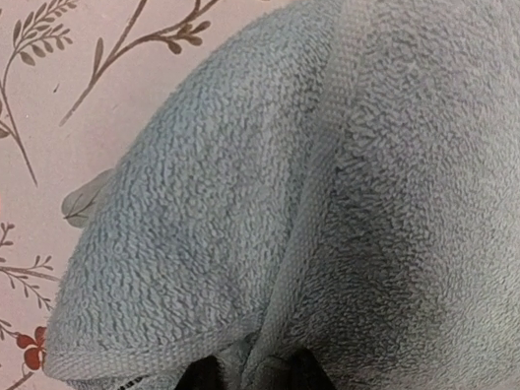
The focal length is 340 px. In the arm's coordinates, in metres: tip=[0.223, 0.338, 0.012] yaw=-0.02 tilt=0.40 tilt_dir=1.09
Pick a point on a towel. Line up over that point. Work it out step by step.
Towel: at (342, 191)
Spot straight below the gripper: (250, 358)
Offset right in the picture ≈ 0.026 m
Offset up in the picture ≈ 0.053 m
Picture right, in the arm's axes = (cos(yaw), sin(yaw)) = (cos(-0.02), sin(-0.02)) = (1.000, -0.020)
Picture up, in the arm's axes = (-sin(yaw), cos(yaw)) = (0.020, 1.000)
Move = offset right × picture right + offset up × picture up = 0.026 × (1.000, -0.020) + 0.053 × (0.020, 1.000) = (0.027, 0.052) m
Goal = tip + move = (0.223, 0.338) + (0.027, 0.052) = (0.250, 0.390) m
Distance to move = √(0.027² + 0.052²) = 0.059 m
Lined up already (within 0.02 m)? 0.059 ≥ 0.02, so no
